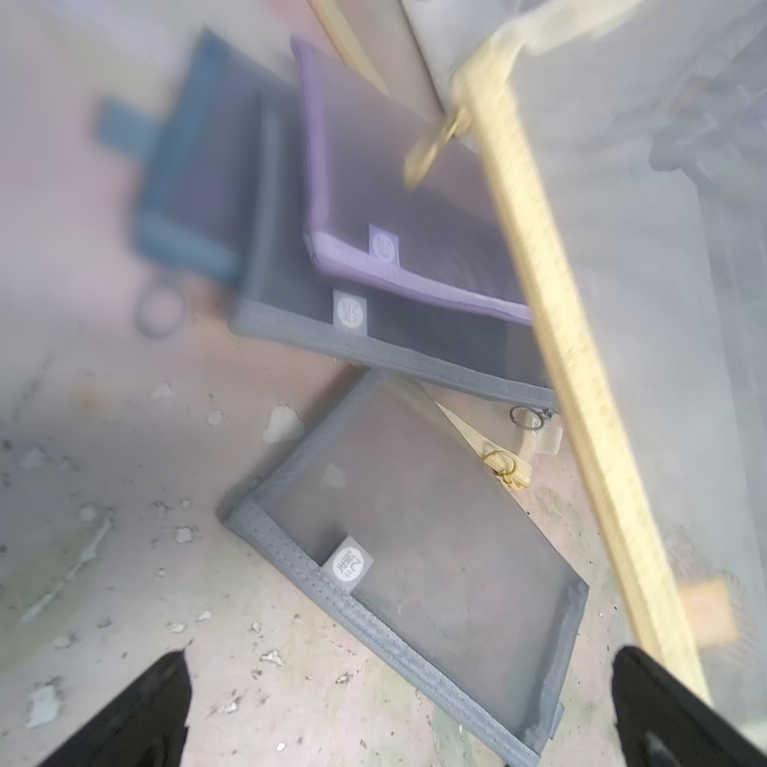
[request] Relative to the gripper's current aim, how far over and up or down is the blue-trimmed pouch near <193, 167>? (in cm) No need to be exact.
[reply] 10 cm to the left; 9 cm up.
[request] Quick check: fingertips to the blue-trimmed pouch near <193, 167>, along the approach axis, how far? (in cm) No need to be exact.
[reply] 17 cm.
